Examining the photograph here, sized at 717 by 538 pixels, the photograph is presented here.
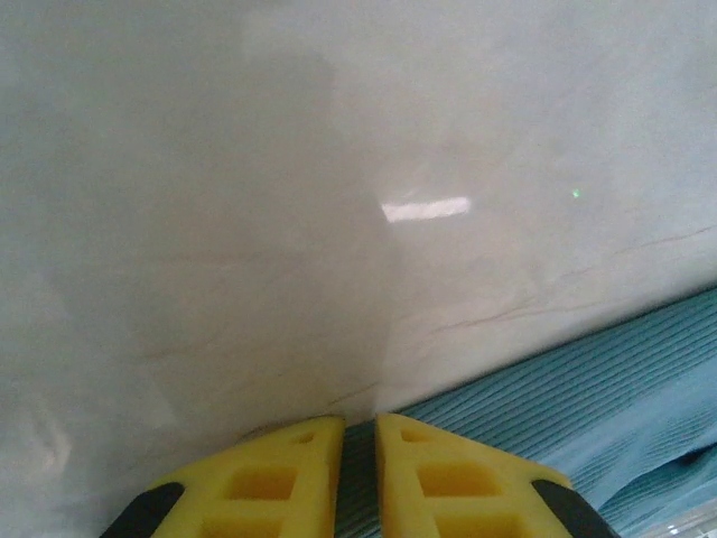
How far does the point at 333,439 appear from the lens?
8.0cm

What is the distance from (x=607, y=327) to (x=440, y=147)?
0.072m

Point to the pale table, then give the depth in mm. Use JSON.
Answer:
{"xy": [280, 202], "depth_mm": 54}

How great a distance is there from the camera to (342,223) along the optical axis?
5.9 cm

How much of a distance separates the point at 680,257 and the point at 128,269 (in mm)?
105

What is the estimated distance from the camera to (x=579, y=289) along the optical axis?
0.288 feet

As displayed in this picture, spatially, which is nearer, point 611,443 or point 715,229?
point 715,229

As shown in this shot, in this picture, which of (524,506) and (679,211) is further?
(679,211)

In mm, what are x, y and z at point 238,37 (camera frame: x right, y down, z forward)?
(-11, -22, 42)

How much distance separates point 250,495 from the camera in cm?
7.1

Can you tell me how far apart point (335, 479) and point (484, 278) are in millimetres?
45

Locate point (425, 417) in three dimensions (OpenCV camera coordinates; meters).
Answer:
(0.016, 0.032, 0.094)

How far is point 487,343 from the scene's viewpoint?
0.089m

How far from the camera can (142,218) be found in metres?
0.050

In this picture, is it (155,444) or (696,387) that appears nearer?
(155,444)

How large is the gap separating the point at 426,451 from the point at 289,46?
6.3 cm

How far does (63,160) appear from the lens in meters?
0.044

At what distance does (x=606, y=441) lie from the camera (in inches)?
4.68
